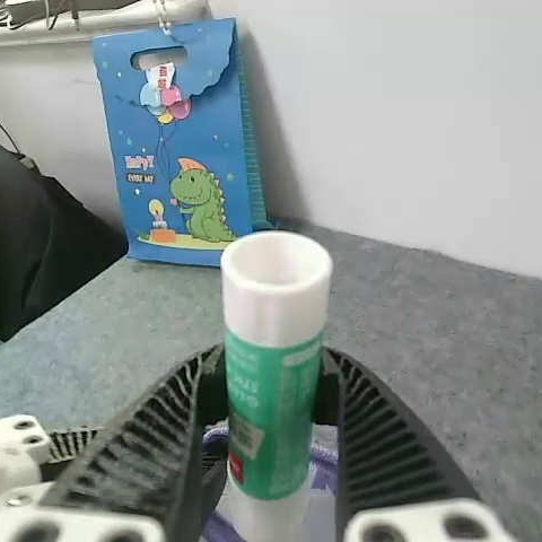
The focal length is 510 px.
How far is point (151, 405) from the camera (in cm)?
10.5
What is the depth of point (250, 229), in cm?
57.9
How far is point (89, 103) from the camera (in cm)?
78.3
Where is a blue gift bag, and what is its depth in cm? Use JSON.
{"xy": [189, 136], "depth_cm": 57.3}
